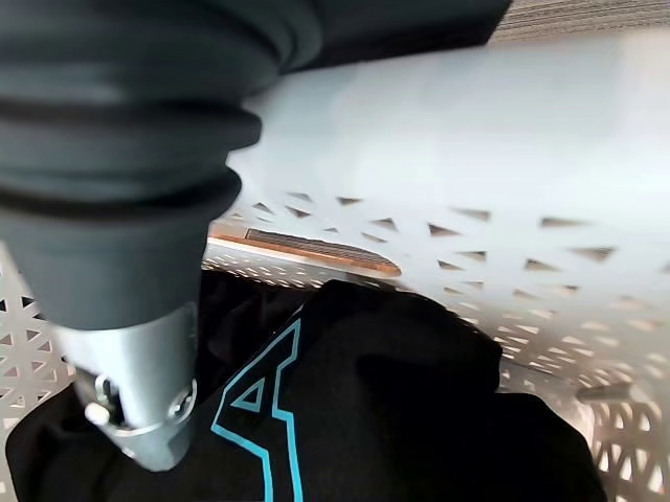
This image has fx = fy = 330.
From this vantage point, how far off is point [645, 232] (centimeters)? Number only.
6.9
At what distance from the camera does point [74, 237] appear (centimeters)? Number only.
5.4
i need the depth for point [528, 89]
Use centimeters. Number only.
6.2
Compare point [365, 81] with point [492, 251]: which one is closer to the camera?
point [365, 81]
Find the depth of point [469, 274]. Use centimeters. Number only.
11.6
